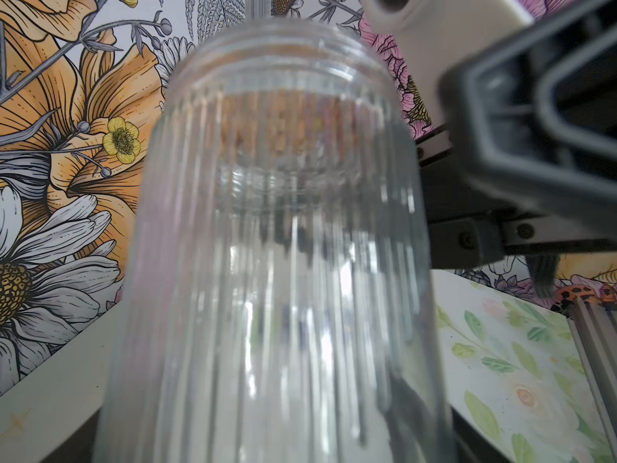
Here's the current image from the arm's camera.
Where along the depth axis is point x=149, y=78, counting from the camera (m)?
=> That's 0.369 m.
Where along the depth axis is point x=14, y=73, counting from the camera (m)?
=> That's 0.235 m.
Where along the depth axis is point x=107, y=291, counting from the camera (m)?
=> That's 0.417 m.
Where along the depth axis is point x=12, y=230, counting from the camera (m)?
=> That's 0.272 m.
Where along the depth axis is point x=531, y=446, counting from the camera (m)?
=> That's 0.371 m.
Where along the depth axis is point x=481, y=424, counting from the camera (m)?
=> That's 0.380 m.
